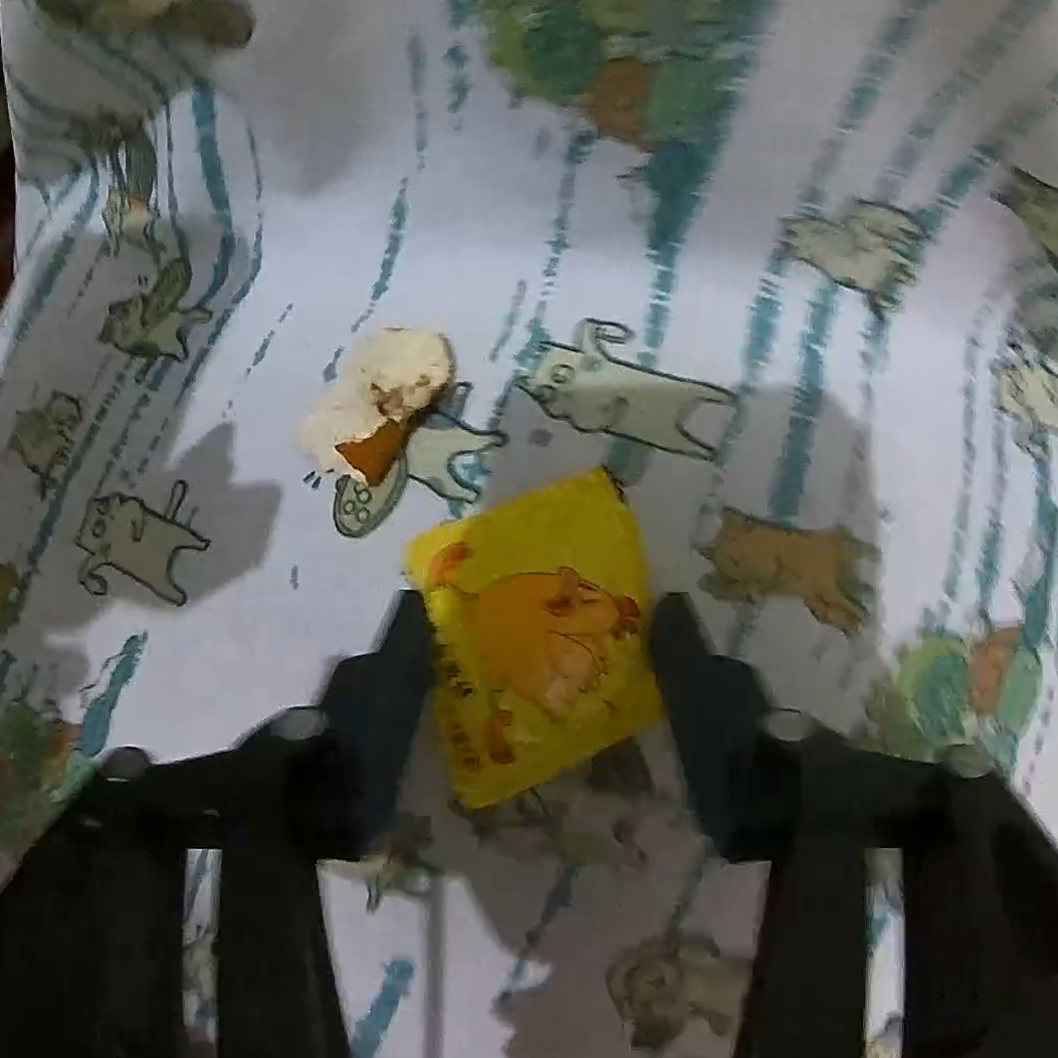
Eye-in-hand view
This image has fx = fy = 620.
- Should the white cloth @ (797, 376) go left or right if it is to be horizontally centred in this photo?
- Left.
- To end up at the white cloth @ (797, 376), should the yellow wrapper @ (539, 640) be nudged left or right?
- Right.
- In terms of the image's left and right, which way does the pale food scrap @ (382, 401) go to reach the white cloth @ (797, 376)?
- Right.
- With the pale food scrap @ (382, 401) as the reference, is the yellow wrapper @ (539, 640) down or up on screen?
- Down.
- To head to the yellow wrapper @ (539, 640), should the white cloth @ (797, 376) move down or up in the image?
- Down.
